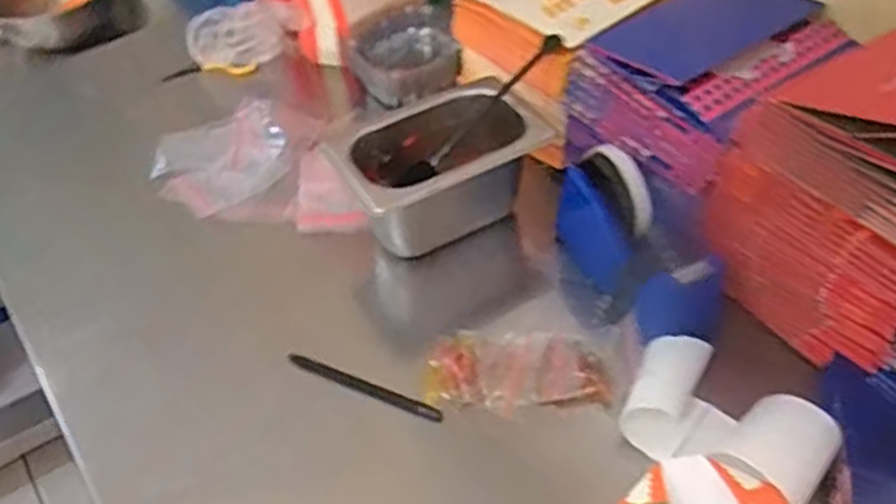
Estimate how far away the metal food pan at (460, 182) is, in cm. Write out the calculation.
Edge pixels: (363, 208), (553, 123)
True size ≈ 18.4 cm
Apparent size = √((553 - 363)² + (208 - 123)²) = 208 px
Focal length ≈ 800 px
Distance from the camera = focal length · true size / apparent size = 800 · 18.4 / 208 = 70.8 cm
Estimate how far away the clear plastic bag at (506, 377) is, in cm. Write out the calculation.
Edge pixels: (426, 371), (610, 373)
True size ≈ 13.9 cm
Apparent size = √((610 - 426)² + (373 - 371)²) = 184 px
Distance from the camera = focal length · true size / apparent size = 800 · 13.9 / 184 = 60.4 cm
